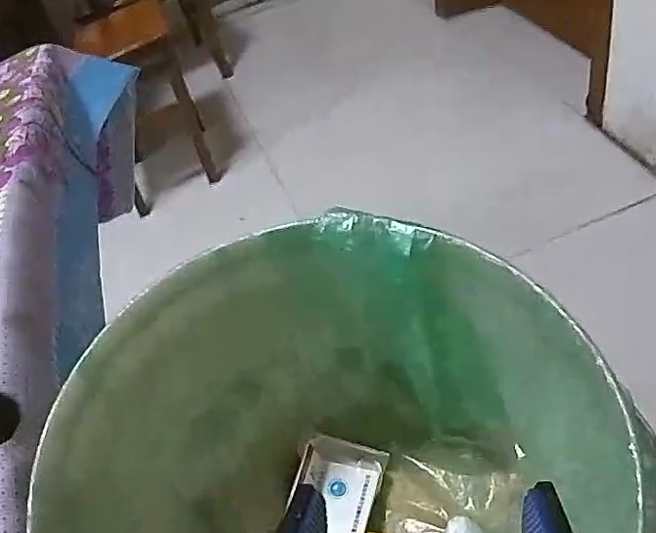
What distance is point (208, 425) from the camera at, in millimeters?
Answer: 315 mm
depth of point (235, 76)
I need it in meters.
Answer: 2.004 m
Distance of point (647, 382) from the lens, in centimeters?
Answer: 93.8 cm
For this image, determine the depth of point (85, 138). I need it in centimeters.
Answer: 57.3 cm
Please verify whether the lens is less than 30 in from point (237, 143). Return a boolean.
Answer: False
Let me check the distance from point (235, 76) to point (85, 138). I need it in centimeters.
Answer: 152.6 cm
